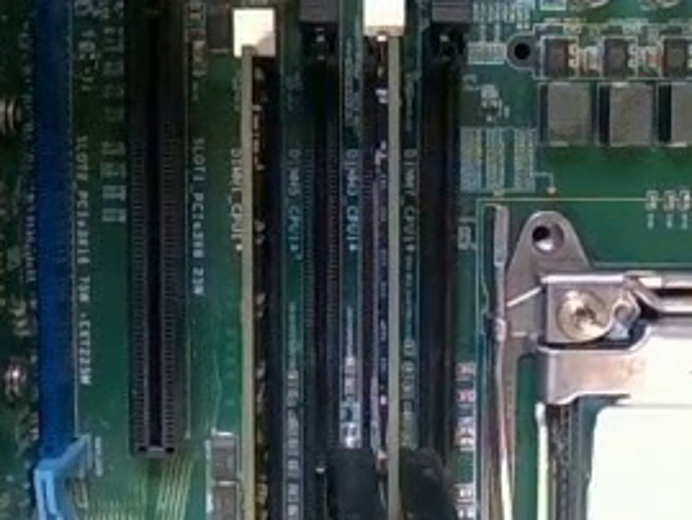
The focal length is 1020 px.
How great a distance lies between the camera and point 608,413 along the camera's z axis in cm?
17.7

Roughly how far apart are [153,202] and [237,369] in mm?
33

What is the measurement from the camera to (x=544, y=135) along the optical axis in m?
0.174

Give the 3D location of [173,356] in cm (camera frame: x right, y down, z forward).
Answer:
(-3.0, 1.7, 17.8)

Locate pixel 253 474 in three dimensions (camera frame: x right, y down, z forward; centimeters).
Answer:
(-1.5, 3.5, 16.8)

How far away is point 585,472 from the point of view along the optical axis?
180 millimetres

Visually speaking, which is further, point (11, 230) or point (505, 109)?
point (505, 109)

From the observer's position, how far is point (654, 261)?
17.9 cm

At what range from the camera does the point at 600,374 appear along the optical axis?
0.579 ft

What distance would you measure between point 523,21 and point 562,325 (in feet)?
0.172

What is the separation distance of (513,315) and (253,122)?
59 mm

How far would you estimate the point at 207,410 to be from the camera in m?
0.183

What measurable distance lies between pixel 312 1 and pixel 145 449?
0.270ft

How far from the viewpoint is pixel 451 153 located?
17.4 cm

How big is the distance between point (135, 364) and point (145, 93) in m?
0.048

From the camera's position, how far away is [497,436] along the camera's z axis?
182 millimetres

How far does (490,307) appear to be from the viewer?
0.589ft

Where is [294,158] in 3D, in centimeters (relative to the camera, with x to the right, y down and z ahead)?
(-0.9, -1.8, 17.3)

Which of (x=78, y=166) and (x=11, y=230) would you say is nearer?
(x=11, y=230)

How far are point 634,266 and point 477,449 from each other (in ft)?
0.138

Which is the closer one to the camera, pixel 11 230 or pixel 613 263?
pixel 11 230
